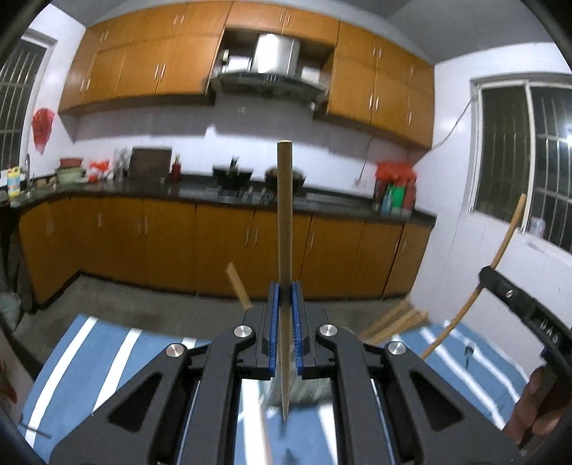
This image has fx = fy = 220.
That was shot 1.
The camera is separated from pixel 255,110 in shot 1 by 1.72 meters.
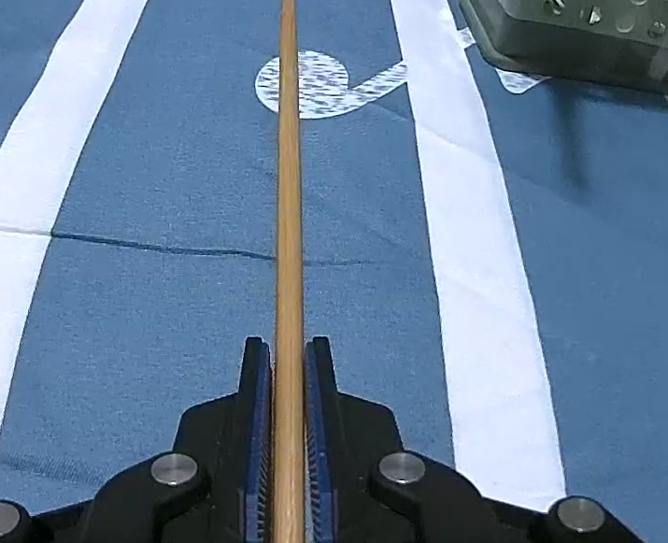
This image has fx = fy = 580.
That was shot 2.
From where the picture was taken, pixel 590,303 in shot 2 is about 0.16 meters away.
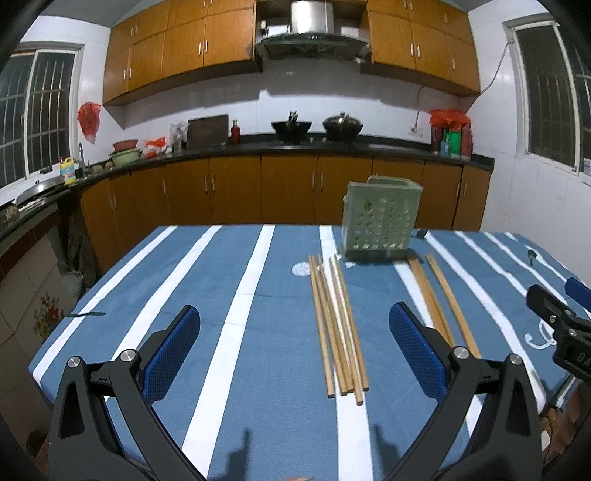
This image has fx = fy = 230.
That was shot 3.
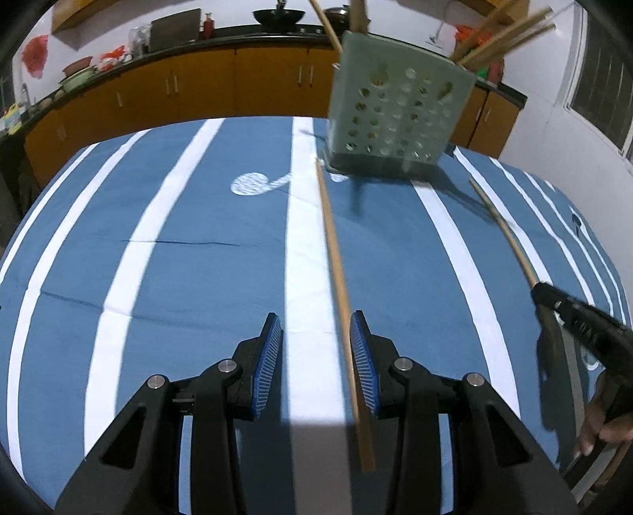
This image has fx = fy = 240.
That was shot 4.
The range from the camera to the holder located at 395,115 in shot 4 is 0.19 meters.
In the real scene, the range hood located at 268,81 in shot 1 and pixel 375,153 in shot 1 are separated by 1.29 meters, point to point.
